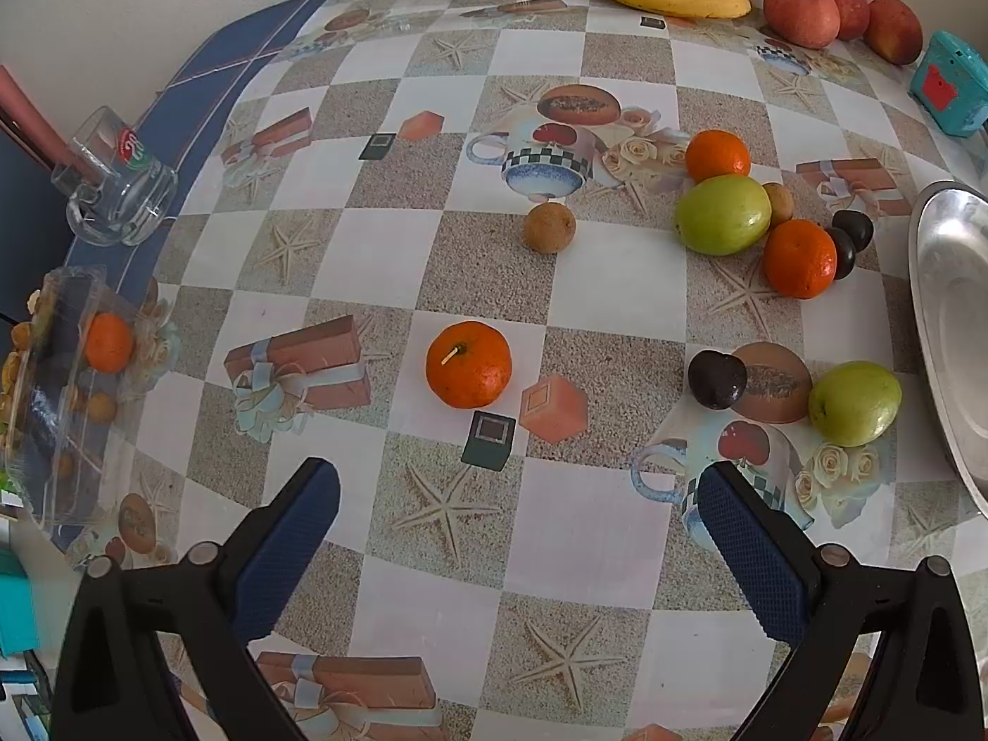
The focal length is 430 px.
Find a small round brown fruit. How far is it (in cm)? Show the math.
Pixel: (548, 227)
Edge pixels: (523, 228), (575, 228)
Apparent size = 575 - 523 = 52 px
True size ~ 2.4 cm
Depth = focal length * true size / apparent size = 430 * 2.4 / 52 = 19.8 cm
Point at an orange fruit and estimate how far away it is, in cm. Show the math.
Pixel: (470, 355)
Edge pixels: (438, 396), (500, 333)
Apparent size = sqrt((500 - 438)**2 + (396 - 333)**2) = 88 px
True size ~ 3.6 cm
Depth = focal length * true size / apparent size = 430 * 3.6 / 88 = 17.6 cm
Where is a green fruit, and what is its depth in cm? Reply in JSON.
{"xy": [724, 214], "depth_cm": 17.4}
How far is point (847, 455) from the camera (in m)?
0.159
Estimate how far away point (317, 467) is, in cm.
9.6
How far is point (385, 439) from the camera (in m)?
0.191
